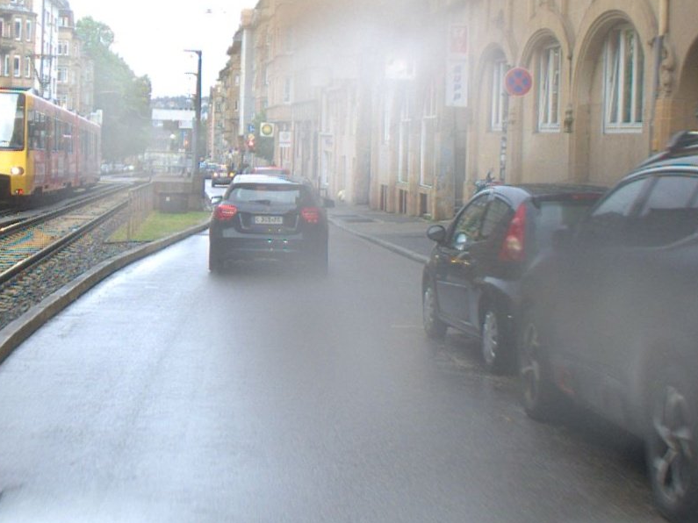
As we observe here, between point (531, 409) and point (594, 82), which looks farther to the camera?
point (594, 82)

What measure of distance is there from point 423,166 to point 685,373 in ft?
119

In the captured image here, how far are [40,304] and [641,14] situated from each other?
35.3ft

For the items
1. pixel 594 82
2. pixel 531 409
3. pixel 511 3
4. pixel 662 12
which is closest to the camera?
pixel 531 409

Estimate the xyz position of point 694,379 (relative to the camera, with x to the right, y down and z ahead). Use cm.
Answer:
(153, 50, 653)

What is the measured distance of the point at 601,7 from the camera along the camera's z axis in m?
23.7

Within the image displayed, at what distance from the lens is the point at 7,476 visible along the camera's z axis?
704 centimetres

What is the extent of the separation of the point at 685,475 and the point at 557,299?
3.02m

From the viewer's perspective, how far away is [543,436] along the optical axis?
28.5ft

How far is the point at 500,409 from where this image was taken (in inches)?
377

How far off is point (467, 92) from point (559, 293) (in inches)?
1004

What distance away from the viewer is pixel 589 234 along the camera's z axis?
28.8 feet

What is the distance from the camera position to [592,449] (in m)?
8.39

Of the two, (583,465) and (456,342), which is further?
(456,342)

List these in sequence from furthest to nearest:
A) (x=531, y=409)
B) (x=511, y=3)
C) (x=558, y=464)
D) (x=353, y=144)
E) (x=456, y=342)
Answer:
(x=353, y=144) → (x=511, y=3) → (x=456, y=342) → (x=531, y=409) → (x=558, y=464)

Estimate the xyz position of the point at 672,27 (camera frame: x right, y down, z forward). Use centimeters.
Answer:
(463, -321, 2072)

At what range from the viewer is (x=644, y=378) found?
7.04 meters

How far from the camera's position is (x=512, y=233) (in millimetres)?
11378

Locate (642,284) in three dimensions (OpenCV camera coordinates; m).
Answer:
(1.49, 0.11, 7.41)

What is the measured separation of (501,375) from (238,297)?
20.4 feet

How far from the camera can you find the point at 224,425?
870 centimetres

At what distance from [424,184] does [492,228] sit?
99.0 ft

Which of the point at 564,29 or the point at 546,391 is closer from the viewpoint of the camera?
the point at 546,391
